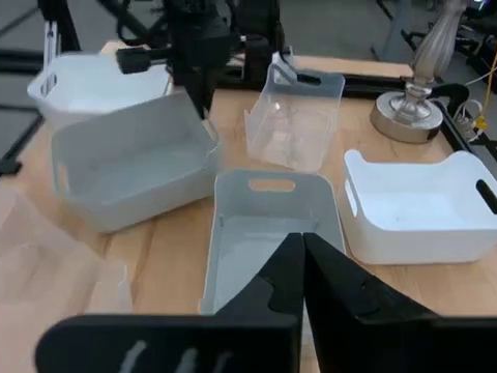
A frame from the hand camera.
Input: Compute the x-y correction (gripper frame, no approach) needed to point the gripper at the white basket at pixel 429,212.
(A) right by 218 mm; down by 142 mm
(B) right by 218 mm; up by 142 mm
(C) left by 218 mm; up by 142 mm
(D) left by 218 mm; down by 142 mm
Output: (A)
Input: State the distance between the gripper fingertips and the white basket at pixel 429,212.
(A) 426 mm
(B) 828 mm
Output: (A)
